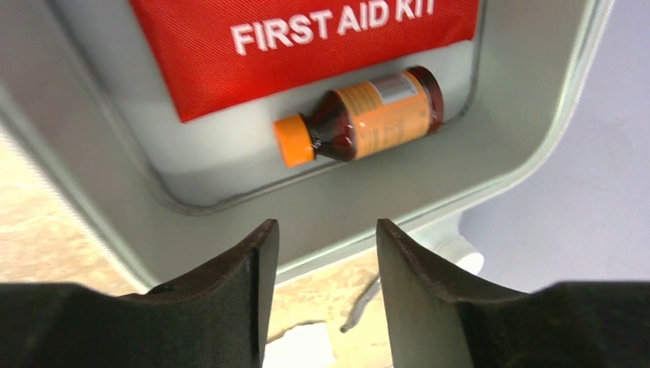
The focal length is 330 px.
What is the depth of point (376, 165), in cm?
24.1
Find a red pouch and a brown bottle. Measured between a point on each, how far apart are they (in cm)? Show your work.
Red pouch: pixel (306, 46), depth ≈ 17.7 cm
Brown bottle: pixel (368, 115), depth ≈ 18.2 cm
Offset in the image plane ≈ 4.9 cm
Depth offset = 18.2 - 17.7 = 0.5 cm
Straight-line distance = √(offset in the image plane² + depth offset²) = √(4.9² + 0.5²) = 4.9 cm
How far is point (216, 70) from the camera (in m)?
0.169
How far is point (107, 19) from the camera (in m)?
0.153
